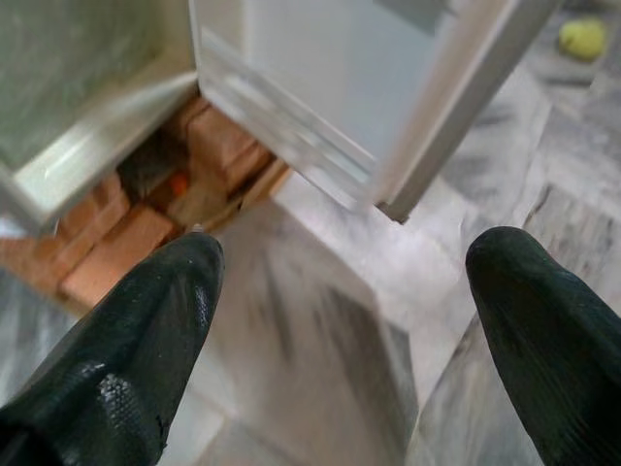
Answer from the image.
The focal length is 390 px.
Let me know the depth of the spot at (517, 194). Use inches. No need to be exact. Answer in JSON.
Answer:
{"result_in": 42}
Let me know the depth of the spot at (229, 326). Use inches. No need to be exact. Answer in JSON.
Answer:
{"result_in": 31}
Let me know the depth of the spot at (87, 297). Use inches. No need to be exact. Answer in JSON.
Answer:
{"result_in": 27}
